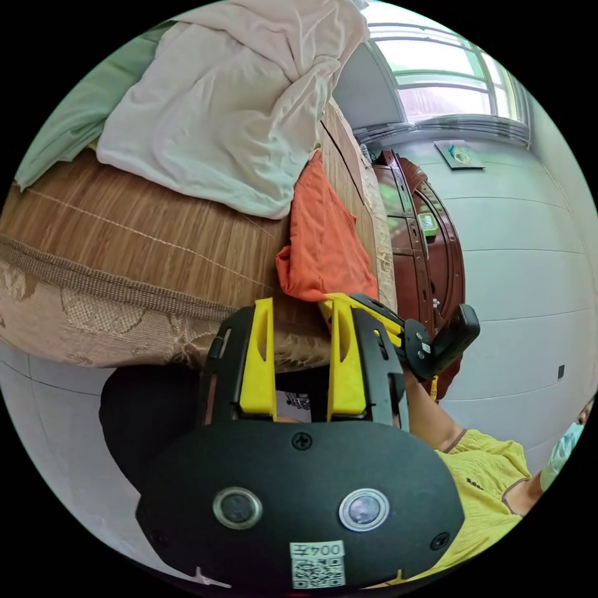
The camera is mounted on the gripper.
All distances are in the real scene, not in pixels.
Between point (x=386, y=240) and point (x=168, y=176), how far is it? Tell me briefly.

About 121.8 centimeters apart.

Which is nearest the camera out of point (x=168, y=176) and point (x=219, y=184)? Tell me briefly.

Should be point (x=168, y=176).

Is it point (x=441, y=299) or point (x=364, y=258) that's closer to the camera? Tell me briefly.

Should be point (x=364, y=258).

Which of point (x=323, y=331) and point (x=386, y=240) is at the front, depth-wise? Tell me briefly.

Point (x=323, y=331).

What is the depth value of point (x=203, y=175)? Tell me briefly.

11.7 centimeters, roughly.

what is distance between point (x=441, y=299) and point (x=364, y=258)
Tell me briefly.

About 90.1 centimeters.

